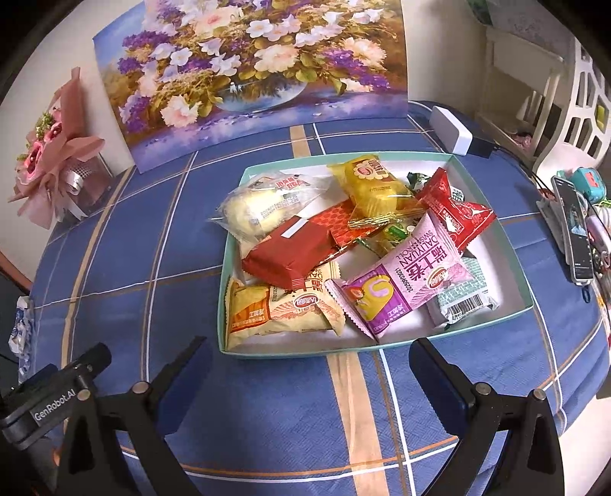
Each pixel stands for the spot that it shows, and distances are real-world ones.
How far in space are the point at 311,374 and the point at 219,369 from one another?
8.6 cm

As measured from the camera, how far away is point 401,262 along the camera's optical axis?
0.517ft

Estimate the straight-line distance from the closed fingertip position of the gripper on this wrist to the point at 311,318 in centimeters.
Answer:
4.4

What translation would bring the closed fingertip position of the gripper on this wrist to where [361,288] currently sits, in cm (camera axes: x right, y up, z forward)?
(3.7, 2.2, 3.9)

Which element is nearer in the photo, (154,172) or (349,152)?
(349,152)

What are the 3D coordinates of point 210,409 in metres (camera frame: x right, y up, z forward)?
(-0.089, -0.128, 0.171)

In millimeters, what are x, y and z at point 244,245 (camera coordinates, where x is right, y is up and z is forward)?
(-59, 21, 207)

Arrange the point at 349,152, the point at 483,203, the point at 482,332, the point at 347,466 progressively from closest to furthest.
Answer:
1. the point at 347,466
2. the point at 482,332
3. the point at 483,203
4. the point at 349,152

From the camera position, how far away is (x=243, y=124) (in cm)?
37.2

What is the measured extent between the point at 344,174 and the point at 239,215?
114 millimetres

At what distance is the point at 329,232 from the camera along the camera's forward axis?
0.196m

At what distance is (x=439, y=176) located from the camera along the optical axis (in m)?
0.197

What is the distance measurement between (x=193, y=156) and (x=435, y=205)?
0.436m

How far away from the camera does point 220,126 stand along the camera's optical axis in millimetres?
367

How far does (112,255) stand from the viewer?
0.286 metres

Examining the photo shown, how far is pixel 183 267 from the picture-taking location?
25.2cm

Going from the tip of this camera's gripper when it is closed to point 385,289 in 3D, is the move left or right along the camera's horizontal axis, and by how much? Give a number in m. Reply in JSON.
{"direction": "right", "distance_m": 0.053}

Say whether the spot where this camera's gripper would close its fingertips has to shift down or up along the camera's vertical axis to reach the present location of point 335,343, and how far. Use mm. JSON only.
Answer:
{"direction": "down", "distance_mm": 27}

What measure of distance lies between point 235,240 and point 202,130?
0.998ft

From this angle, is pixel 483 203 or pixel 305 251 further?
pixel 483 203

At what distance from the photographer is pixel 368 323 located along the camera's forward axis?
0.174 m

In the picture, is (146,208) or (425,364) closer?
(425,364)

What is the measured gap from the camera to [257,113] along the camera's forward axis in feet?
1.176

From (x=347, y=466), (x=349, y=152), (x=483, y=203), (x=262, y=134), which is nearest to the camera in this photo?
(x=347, y=466)

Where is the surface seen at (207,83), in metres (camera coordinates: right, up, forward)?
(-0.184, 0.335, 0.294)

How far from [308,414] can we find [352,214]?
0.186 metres

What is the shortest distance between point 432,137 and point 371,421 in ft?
1.446
